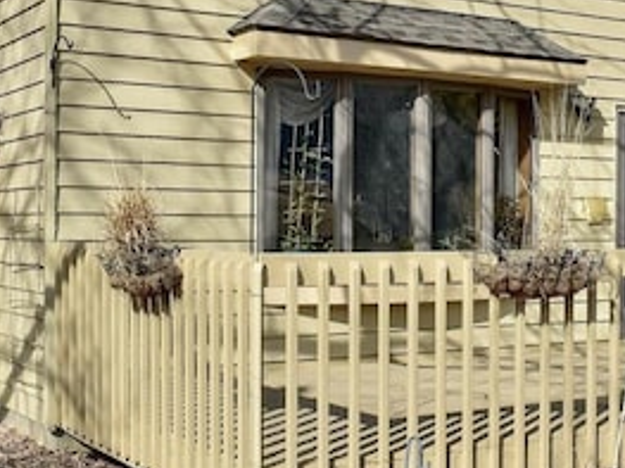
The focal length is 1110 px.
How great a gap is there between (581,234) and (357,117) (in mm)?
2480

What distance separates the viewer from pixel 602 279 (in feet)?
18.2

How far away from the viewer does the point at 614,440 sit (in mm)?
5518

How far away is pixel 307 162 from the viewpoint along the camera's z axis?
8.19 meters

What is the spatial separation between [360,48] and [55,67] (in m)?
2.02

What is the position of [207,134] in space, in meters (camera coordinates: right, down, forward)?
(-0.72, -0.70, 7.89)

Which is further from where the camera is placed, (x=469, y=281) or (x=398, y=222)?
(x=398, y=222)

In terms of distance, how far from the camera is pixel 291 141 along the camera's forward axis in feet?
26.7

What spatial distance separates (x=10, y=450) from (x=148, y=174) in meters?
1.95

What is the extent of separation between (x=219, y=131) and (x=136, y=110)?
0.60m

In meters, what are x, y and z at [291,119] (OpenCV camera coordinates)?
(-0.15, -0.83, 8.13)

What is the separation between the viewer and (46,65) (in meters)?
7.41

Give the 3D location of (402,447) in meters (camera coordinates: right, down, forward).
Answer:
(0.44, 1.02, 5.38)

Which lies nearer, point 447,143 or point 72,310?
point 72,310

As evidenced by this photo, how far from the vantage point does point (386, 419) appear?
4.99m

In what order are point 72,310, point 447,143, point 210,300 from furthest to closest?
point 447,143, point 72,310, point 210,300

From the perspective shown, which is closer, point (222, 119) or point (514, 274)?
point (514, 274)

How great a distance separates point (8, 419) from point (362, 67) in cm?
356

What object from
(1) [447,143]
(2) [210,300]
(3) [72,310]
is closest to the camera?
(2) [210,300]

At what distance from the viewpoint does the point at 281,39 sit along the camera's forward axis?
761 cm

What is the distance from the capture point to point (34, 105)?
766cm

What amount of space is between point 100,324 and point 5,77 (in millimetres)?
2548

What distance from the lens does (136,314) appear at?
6128mm
